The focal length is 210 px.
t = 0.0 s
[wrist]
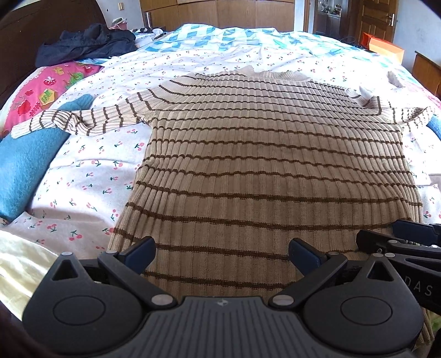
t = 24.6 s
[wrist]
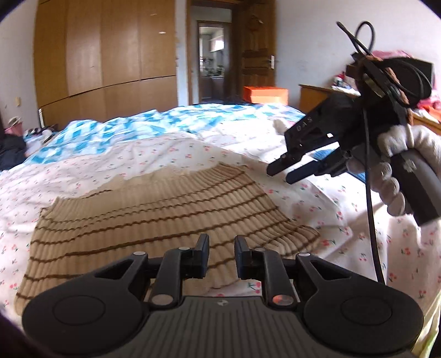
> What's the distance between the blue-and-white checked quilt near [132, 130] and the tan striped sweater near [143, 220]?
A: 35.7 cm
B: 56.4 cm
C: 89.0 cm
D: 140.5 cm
B
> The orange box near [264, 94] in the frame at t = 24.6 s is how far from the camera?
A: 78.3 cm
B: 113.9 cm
B
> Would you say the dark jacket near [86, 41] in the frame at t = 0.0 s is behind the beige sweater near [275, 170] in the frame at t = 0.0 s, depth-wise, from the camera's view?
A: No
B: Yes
B
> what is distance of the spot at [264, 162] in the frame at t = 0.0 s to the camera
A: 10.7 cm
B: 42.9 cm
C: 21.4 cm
C
